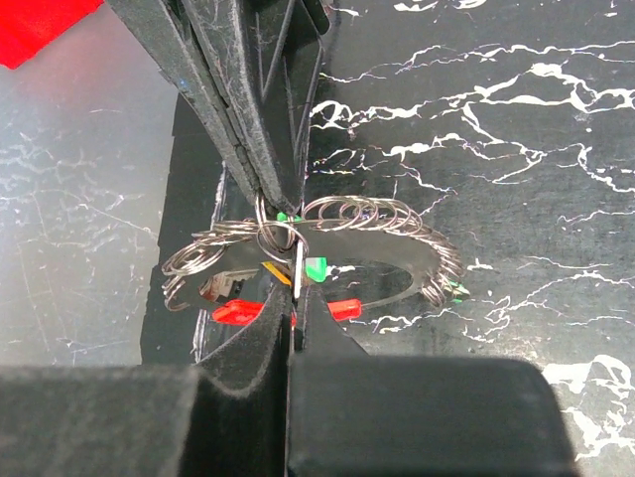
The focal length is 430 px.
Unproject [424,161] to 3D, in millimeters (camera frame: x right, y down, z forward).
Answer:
(81, -58, 326)

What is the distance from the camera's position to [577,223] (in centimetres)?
28.4

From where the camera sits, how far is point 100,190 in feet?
1.332

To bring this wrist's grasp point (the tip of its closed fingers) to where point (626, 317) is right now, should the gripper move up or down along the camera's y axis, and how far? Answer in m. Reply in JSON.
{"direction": "down", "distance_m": 0.029}

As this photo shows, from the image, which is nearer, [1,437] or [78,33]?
[1,437]

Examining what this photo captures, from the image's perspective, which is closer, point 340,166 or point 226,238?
point 226,238

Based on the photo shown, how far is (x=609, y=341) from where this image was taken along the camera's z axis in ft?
0.850

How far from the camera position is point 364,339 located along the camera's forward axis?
30.0 cm

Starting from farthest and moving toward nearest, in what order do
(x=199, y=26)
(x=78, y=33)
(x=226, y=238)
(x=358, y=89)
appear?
(x=78, y=33) > (x=358, y=89) > (x=226, y=238) > (x=199, y=26)

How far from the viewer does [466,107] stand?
33.0 cm

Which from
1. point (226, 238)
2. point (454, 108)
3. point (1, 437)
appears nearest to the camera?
point (1, 437)

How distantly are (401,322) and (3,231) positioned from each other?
1.310 feet

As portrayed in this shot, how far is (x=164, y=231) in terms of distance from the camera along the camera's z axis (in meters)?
0.371

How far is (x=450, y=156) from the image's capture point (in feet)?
1.054

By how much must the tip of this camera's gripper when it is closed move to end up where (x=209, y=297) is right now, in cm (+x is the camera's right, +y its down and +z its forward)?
(-3.8, 0.6, 3.1)

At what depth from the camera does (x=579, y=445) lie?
24.8 centimetres

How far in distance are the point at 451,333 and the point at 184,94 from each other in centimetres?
22.8

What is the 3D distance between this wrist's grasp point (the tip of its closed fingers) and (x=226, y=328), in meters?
0.200

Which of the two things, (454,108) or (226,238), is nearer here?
(226,238)

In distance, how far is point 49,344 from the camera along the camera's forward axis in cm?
37.2

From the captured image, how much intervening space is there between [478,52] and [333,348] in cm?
33.0

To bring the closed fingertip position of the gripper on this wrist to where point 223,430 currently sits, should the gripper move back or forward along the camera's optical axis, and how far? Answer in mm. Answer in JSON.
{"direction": "back", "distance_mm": 104}

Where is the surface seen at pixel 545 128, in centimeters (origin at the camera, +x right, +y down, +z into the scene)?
(16.4, -7.9, 30.8)

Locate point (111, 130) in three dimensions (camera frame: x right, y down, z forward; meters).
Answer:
(-0.204, -0.106, 0.425)

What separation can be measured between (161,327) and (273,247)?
23.3 cm

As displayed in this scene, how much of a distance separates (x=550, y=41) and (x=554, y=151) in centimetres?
9.3

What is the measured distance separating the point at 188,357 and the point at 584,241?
0.964ft
